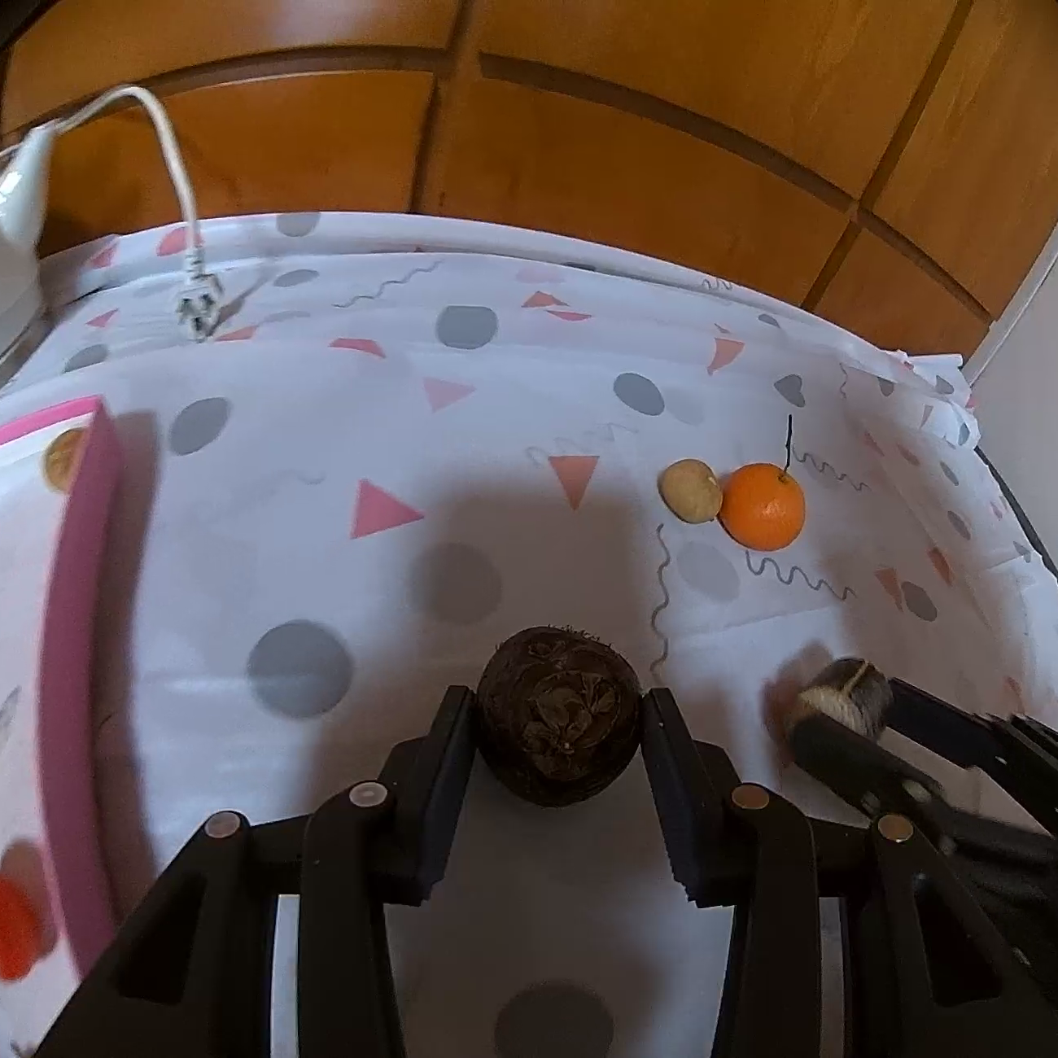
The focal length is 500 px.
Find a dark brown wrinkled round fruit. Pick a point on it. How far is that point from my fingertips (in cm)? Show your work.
Where the fingertips would meet: pixel (556, 697), depth: about 13.1 cm
Dark brown wrinkled round fruit: pixel (558, 696), depth: about 11.1 cm
Forward = object depth - fingertip depth = 11.1 - 13.1 = -2.0 cm
Right of the fingertips: about 0.1 cm
Down from the fingertips: about -0.5 cm
Total distance = sqrt(forward^2 + right^2 + down^2) = sqrt((-2.0)^2 + 0.1^2 + (-0.5)^2) = 2.1 cm
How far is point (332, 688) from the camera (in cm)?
12.6
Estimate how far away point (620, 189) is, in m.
0.305
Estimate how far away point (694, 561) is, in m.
0.202
